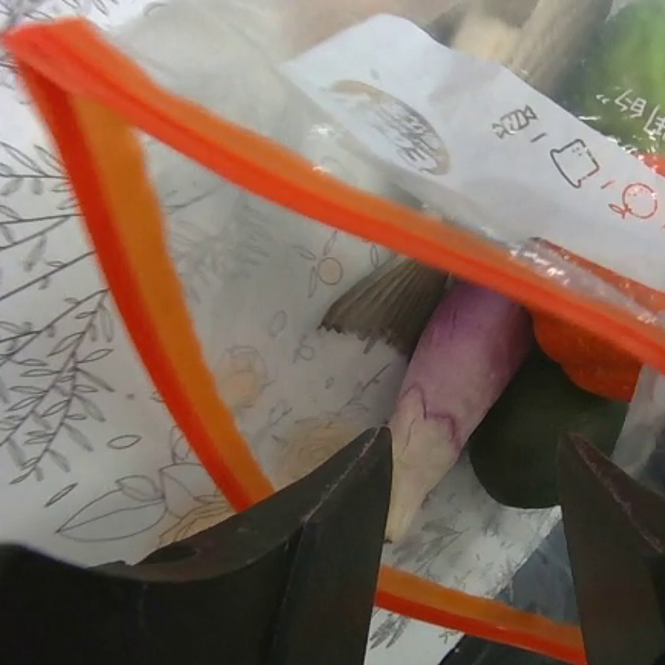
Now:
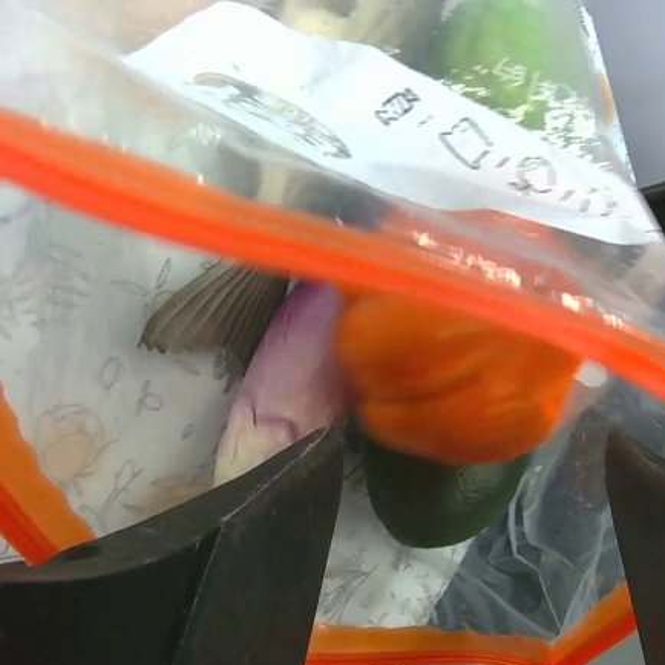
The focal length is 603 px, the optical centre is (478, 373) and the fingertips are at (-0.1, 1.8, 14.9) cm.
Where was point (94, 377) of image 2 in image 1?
[265, 326]
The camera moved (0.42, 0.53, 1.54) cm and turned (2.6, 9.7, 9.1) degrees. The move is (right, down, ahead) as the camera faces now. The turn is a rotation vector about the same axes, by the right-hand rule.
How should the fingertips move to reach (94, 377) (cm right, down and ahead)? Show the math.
Match in image 1: (265, 326)
Lens distortion: too large to triangulate
Estimated depth ≈ 15.7 cm
Right of the camera = (x - centre x) × depth / focal length = (94 - 478) × 15.7 / 603 = -10.0 cm
Down from the camera = (y - centre y) × depth / focal length = (377 - 373) × 15.7 / 603 = 0.1 cm
From the fingertips = (right, down, depth) - fingertips = (-10.0, 0.1, 15.7) - (-0.1, 1.8, 14.9) = (-9.9, -1.7, 0.8) cm
Would closing now pinch that exact spot? no
